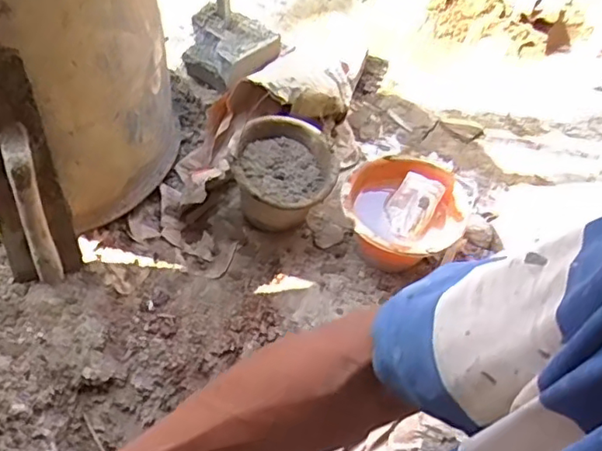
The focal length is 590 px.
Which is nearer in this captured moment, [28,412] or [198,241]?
[28,412]

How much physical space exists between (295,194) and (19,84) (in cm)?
55.6

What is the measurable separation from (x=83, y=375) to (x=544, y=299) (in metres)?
1.053

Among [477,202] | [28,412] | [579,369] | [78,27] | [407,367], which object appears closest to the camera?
[579,369]

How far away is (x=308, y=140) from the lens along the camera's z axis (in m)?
1.294

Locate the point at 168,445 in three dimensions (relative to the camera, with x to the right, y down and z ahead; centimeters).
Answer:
(-8.7, 14.4, 37.8)

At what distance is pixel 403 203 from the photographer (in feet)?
3.970

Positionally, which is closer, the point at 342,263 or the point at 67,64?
the point at 67,64

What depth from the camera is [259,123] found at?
128.4 centimetres

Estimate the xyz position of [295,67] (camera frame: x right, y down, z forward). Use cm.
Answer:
(-1.4, -37.0, 140.1)

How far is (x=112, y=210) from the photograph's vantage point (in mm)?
1246

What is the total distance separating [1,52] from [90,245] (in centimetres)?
46.0

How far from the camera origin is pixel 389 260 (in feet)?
4.210

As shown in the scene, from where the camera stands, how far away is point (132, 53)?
3.473 feet

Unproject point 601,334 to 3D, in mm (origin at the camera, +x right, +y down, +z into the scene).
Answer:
(114, 42, 231)

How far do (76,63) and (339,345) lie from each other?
80.1cm

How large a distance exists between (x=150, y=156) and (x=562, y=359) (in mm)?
1115

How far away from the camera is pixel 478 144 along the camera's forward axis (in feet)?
5.110

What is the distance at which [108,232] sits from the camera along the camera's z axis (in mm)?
1251

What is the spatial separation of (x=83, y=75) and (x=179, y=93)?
1.609 ft

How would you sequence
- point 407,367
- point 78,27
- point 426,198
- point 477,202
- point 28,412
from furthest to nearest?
1. point 477,202
2. point 426,198
3. point 28,412
4. point 78,27
5. point 407,367

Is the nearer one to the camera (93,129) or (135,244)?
(93,129)

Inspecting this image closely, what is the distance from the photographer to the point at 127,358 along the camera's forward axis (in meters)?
1.171
